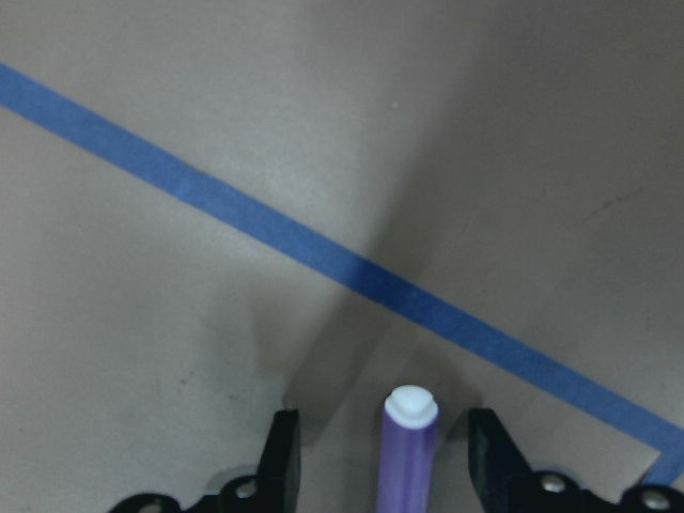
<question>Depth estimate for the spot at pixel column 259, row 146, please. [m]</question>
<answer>0.128 m.</answer>
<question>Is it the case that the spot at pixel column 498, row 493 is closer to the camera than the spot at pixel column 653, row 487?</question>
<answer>No.</answer>
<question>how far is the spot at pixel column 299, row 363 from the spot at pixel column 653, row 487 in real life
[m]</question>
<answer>0.092 m.</answer>
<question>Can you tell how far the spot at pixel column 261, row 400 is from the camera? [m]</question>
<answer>0.152 m.</answer>
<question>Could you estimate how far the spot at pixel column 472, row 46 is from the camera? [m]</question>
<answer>0.120 m.</answer>
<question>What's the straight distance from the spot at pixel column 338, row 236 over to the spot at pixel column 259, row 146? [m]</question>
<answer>0.031 m.</answer>
